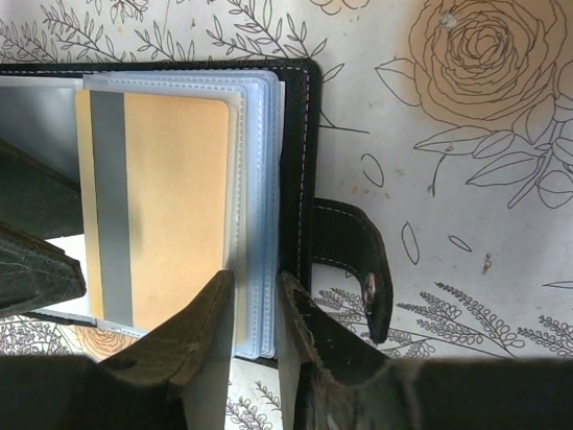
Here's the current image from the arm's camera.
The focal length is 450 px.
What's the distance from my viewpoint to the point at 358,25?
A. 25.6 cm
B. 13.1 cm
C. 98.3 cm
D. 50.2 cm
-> B.
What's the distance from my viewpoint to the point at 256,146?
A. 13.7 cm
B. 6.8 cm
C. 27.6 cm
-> A.
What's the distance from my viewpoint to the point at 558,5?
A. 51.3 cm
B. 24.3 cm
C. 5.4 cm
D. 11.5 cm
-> D.
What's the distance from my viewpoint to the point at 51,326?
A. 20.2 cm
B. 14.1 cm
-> A.
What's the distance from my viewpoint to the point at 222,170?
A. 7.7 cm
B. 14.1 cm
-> B.
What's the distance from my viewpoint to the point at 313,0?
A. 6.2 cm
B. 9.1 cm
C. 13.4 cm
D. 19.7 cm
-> C.
